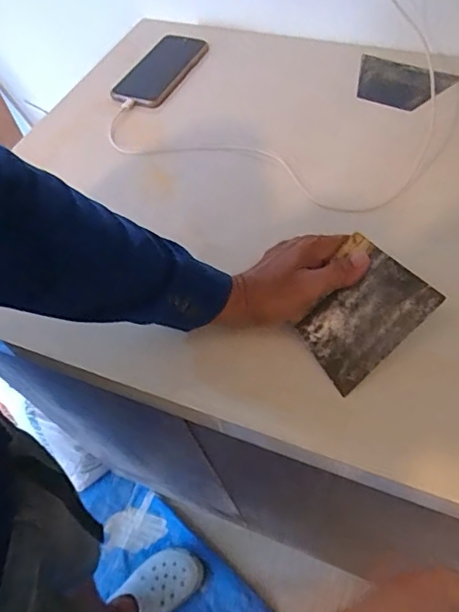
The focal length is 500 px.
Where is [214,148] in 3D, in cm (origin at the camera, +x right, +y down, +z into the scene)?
(-1.7, -20.2, 63.6)

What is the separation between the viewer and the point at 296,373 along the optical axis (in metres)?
0.453

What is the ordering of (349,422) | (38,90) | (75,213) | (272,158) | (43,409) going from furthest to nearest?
(38,90), (43,409), (272,158), (349,422), (75,213)

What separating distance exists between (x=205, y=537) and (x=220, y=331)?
876 millimetres

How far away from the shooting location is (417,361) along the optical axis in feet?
1.419

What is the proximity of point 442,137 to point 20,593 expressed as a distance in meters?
0.678

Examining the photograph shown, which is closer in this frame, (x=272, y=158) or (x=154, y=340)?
(x=154, y=340)

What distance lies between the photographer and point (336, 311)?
45.5 cm

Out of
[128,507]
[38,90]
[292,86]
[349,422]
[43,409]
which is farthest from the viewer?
[128,507]

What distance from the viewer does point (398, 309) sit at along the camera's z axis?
1.423 ft

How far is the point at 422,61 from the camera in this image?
677mm

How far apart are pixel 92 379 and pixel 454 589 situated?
347 mm

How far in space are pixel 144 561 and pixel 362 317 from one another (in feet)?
3.089

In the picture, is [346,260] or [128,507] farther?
[128,507]

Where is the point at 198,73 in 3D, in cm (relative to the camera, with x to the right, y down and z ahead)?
(-4.5, -34.8, 74.1)

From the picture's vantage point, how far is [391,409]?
0.421 metres

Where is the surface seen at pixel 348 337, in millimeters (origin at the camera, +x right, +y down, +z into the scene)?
(107, 28, 445)

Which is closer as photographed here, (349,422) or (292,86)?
(349,422)

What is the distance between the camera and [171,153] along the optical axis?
0.650 m

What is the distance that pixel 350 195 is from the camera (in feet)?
1.869

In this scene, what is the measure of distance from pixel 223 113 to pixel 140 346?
36.7 cm

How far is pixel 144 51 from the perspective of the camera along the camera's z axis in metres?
0.781

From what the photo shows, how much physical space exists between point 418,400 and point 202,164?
1.285 feet
